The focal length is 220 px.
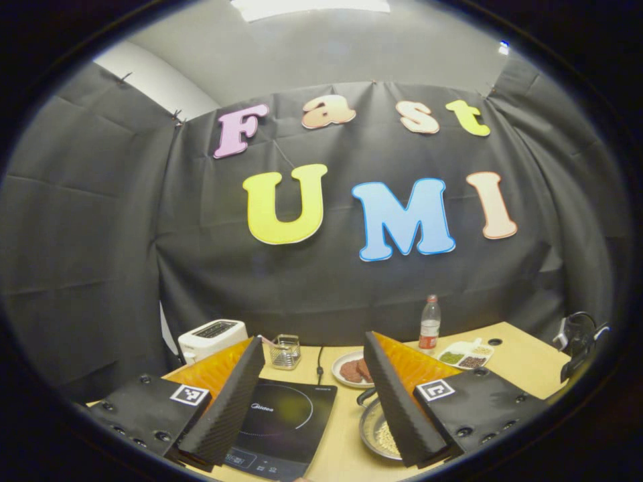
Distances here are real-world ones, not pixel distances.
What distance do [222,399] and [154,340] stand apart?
3.412ft

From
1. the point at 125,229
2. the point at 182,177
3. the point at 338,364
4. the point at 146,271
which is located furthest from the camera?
the point at 182,177

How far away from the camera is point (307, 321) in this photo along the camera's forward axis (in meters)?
0.777

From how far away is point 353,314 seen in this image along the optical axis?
755 mm

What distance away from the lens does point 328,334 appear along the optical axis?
760 mm

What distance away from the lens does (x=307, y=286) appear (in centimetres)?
79.0

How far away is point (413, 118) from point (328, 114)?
412 millimetres

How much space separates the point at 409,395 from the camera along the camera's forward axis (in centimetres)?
6.3

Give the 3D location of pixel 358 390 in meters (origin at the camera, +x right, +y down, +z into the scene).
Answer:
(0.108, 0.449, 0.432)

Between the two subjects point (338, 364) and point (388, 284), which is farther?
point (388, 284)

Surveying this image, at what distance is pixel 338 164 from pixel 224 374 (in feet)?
2.832

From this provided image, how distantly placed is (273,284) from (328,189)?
0.473 metres

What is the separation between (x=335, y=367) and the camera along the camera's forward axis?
21.84 inches

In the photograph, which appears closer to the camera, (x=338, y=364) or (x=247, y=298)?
(x=338, y=364)

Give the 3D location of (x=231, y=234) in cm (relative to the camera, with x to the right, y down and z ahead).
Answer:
(-37.4, -3.2, 83.5)

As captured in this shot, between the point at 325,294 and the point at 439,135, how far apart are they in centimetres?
95.0

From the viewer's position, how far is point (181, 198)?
884 millimetres

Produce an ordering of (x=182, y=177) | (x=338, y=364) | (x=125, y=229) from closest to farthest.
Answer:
(x=338, y=364), (x=125, y=229), (x=182, y=177)

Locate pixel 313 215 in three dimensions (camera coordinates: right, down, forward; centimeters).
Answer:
(-2.8, -11.0, 79.8)

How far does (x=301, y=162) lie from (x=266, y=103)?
54.8 cm

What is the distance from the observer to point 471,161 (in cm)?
73.8

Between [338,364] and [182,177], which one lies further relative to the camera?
[182,177]

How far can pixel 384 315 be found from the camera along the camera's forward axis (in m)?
0.735
